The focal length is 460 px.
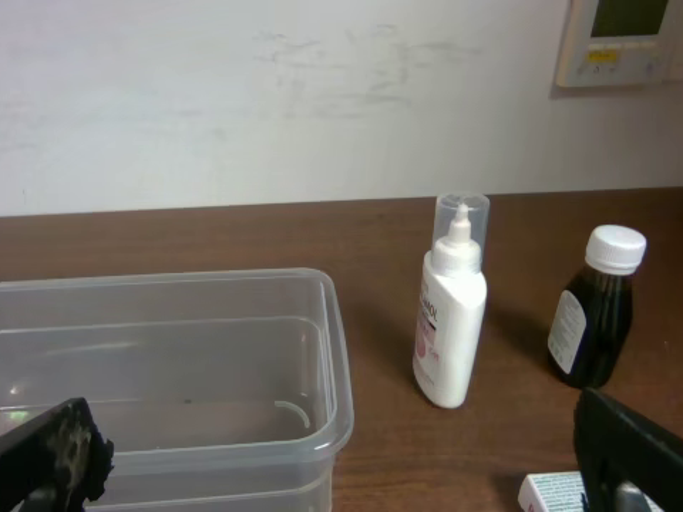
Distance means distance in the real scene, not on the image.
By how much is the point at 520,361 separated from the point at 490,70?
36.8 centimetres

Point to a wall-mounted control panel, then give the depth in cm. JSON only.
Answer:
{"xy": [642, 40], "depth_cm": 55.6}

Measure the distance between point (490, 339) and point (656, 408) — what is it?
11.6 centimetres

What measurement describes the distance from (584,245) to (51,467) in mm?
546

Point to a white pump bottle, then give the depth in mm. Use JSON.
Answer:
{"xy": [451, 316], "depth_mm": 278}

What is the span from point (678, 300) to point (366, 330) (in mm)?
286

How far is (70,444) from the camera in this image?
0.081m

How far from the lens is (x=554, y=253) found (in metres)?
0.504

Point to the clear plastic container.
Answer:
(108, 384)

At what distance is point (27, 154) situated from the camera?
1.838 feet

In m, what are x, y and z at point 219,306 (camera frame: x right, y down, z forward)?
(-0.077, 0.032, 0.288)

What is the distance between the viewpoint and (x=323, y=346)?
255 mm

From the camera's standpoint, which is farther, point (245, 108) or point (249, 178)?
point (249, 178)

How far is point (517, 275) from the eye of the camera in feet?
1.529

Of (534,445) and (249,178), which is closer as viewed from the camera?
(534,445)

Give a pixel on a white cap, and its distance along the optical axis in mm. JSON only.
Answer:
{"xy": [615, 251], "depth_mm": 289}

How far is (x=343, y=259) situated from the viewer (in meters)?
0.491

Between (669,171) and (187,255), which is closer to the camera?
(187,255)

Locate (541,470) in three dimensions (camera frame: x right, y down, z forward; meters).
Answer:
(0.118, 0.127, 0.279)

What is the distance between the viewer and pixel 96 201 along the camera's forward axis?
0.599m

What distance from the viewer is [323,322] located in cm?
25.3
